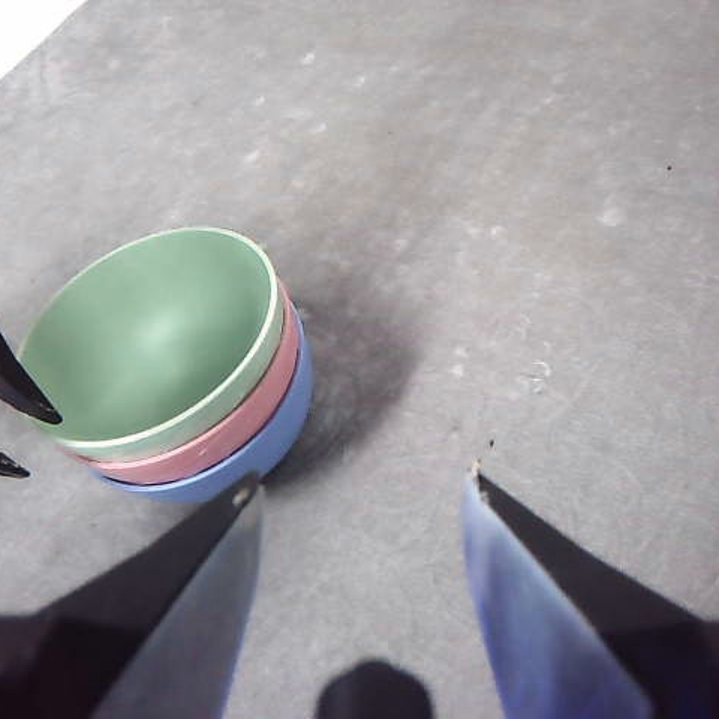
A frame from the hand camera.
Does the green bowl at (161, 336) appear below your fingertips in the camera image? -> No.
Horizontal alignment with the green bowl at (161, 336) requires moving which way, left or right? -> I'd say left.
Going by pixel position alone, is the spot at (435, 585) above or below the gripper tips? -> The spot at (435, 585) appears below the gripper tips in the frame.
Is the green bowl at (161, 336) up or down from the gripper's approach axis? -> Move down.
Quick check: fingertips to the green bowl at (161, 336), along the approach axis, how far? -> About 30.1cm along the axis.
